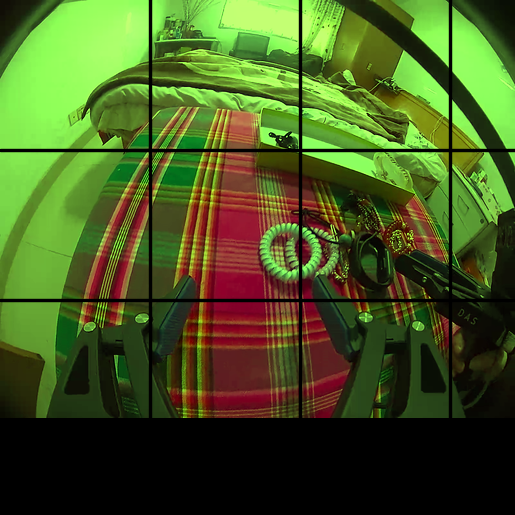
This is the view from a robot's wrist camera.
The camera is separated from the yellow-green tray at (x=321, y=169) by 0.240m.
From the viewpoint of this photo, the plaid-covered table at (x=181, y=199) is 0.185m away.
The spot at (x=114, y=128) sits 0.510m from the camera.
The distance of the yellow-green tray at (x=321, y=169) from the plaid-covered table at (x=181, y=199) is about 0.176m.
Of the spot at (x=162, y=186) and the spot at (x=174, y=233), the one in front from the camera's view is the spot at (x=174, y=233).
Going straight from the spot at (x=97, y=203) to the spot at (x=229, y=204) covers 0.145m.
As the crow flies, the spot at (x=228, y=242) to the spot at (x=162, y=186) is 0.096m.
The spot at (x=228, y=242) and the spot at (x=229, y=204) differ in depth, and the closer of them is the spot at (x=228, y=242).
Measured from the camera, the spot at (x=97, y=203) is 0.159m away.
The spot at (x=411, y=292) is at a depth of 0.173m.
